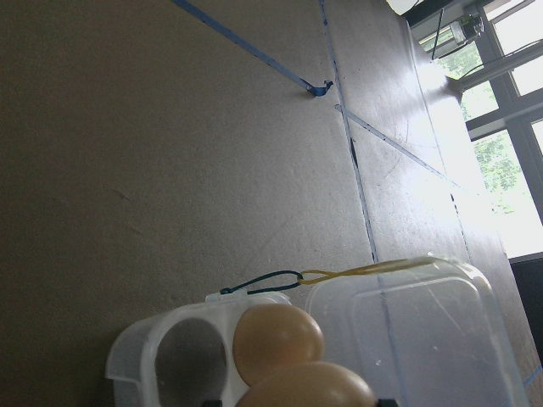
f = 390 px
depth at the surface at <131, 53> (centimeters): 24.2
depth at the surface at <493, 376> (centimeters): 17.2
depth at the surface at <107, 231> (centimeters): 19.4
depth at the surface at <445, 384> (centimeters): 19.5
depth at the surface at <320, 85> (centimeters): 44.7
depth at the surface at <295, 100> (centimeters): 39.0
